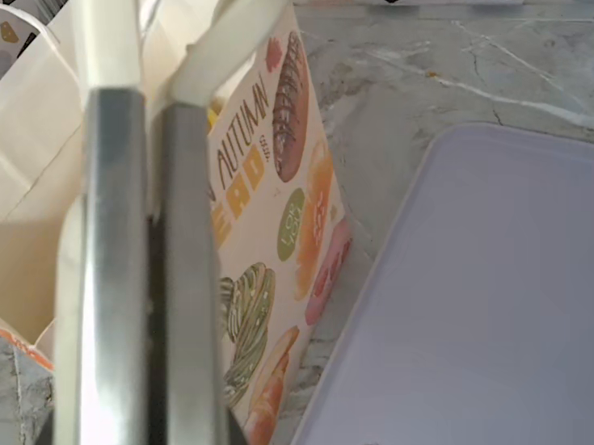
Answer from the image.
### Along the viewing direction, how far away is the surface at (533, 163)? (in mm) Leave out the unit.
487

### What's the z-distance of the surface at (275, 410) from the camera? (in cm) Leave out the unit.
41.3

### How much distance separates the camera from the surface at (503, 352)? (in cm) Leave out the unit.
42.1

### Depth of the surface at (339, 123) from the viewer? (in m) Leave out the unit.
0.554

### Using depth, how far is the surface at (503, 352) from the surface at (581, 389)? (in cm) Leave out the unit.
4.1

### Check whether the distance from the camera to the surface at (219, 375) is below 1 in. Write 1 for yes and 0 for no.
0

